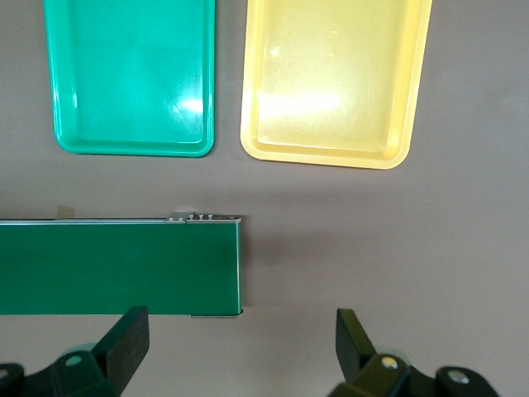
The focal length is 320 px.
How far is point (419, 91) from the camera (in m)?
0.51
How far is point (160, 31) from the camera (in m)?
0.50
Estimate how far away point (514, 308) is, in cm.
57.1
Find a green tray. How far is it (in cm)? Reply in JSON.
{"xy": [128, 74], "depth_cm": 50.9}
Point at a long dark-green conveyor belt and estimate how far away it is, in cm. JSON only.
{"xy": [116, 265], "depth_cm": 49.0}
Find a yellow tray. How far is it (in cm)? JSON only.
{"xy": [335, 78], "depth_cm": 50.7}
